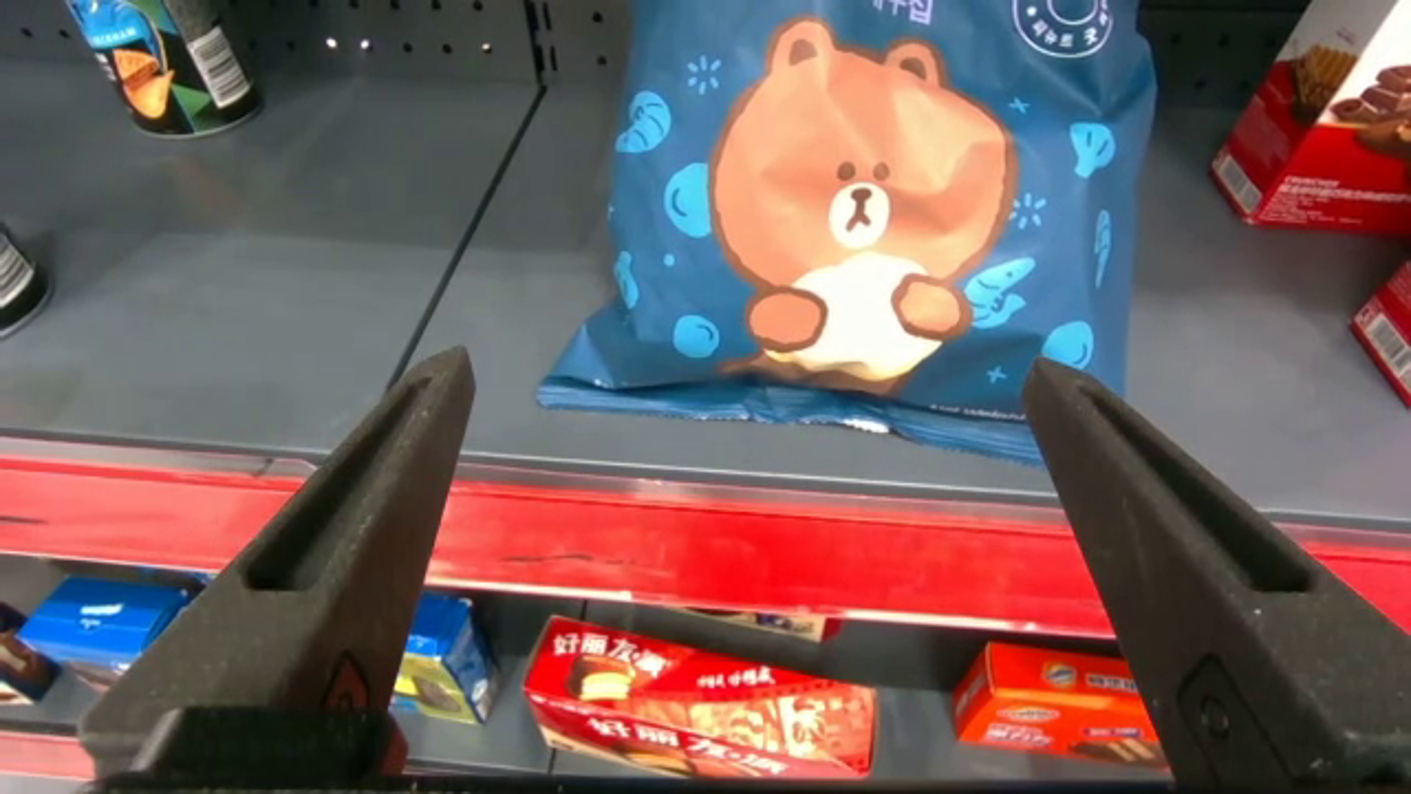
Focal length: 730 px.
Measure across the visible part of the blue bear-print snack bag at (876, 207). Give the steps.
True size ≈ 14.3 cm
Opposite edges: (615, 177), (1132, 237)
Size in the image = √((1132 − 615)² + (237 − 177)²) = 520 px
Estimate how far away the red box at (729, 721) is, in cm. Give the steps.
True size ≈ 21.9 cm
Opposite edges: (526, 675), (870, 754)
Size in the image = √((870 − 526)² + (754 − 675)²) = 353 px
Depth = focal length × true size ÷ size in the image = 730 × 21.9 ÷ 353 = 45.3 cm
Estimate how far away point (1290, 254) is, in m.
0.284
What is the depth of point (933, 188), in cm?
17.6
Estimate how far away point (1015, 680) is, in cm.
46.3
